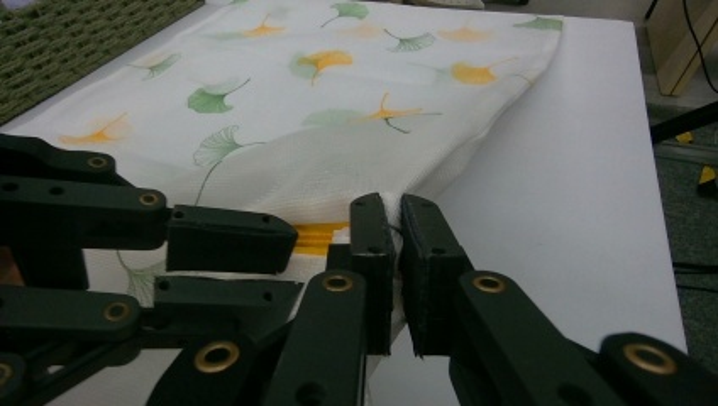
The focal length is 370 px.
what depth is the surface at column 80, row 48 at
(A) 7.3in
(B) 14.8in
B
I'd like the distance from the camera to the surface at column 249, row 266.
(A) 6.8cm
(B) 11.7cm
B
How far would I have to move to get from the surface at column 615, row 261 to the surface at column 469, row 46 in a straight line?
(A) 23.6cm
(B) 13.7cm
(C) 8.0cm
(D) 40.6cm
A
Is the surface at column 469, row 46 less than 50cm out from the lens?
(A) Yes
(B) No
A
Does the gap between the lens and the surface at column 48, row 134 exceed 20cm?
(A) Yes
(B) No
A
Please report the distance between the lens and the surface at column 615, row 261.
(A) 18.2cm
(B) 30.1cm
A
